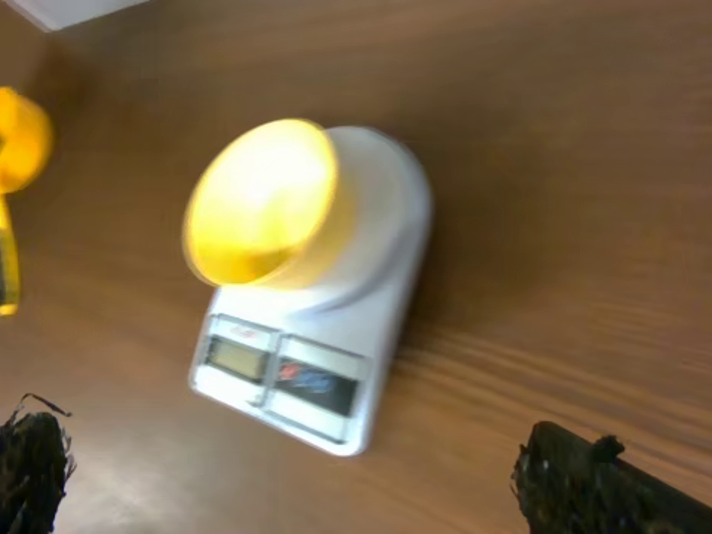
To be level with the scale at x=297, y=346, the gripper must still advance eight inches.
